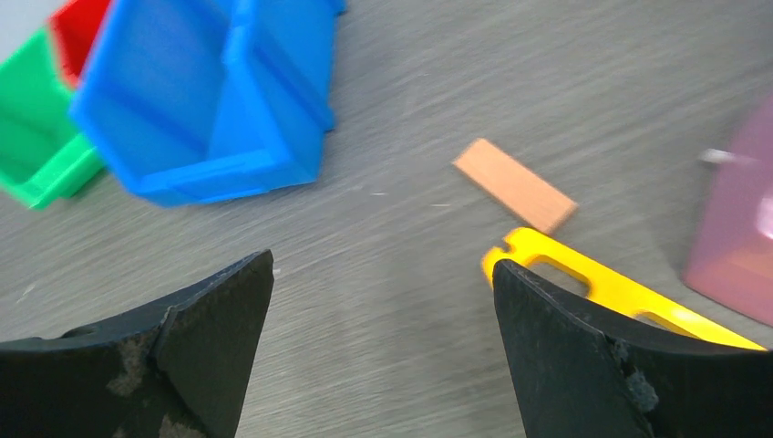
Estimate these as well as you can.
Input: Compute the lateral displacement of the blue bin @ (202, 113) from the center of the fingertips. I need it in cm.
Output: Left by 17.3 centimetres.
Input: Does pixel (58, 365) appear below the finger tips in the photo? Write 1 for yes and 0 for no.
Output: 1.
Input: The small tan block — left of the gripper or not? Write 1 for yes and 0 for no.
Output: 0
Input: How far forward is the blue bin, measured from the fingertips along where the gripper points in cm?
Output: 23.0 centimetres.
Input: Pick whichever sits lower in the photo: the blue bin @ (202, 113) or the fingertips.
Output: The fingertips.
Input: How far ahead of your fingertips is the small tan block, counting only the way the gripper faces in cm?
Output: 8.7 centimetres.
